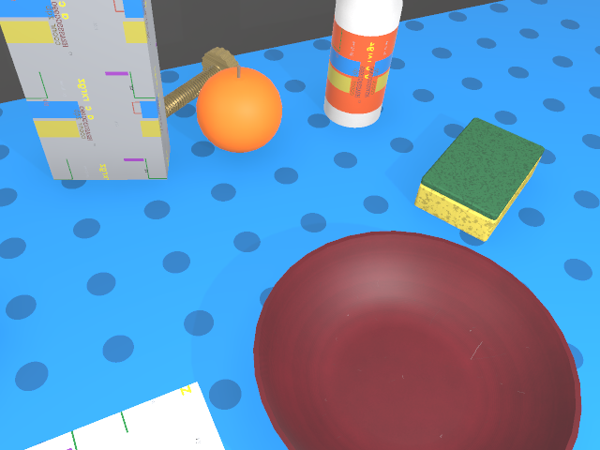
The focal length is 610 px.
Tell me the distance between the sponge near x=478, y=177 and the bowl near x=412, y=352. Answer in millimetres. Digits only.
146
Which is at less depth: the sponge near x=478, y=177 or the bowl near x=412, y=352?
bowl
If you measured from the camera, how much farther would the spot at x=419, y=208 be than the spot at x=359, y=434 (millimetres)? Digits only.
123
